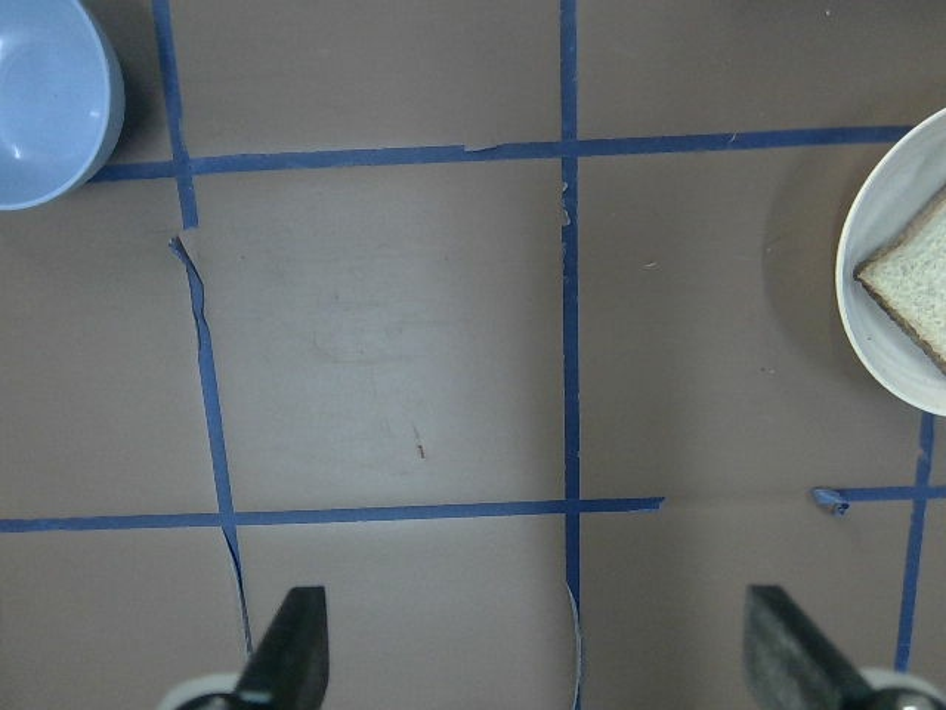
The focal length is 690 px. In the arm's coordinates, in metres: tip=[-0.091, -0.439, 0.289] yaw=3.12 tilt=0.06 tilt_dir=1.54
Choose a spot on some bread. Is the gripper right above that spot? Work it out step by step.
Bread: pixel (905, 274)
Spot straight below the gripper: (499, 365)
Error right in the picture ≈ 0.249 m
Error up in the picture ≈ 0.057 m
Picture right, in the arm's axes = (cos(yaw), sin(yaw)) = (cos(3.12), sin(3.12)) = (-1.000, 0.022)
Picture up, in the arm's axes = (-sin(yaw), cos(yaw)) = (-0.022, -1.000)
Move = error right × picture right + error up × picture up = 0.249 × (-1.000, 0.022) + 0.057 × (-0.022, -1.000) = (-0.250, -0.052) m
New position = tip + move = (-0.091, -0.439) + (-0.250, -0.052) = (-0.341, -0.491) m
Distance to move = √((-0.250)² + (-0.052)²) = 0.255 m
Lined up (within 0.02 m)? 0.255 ≥ 0.02, so no
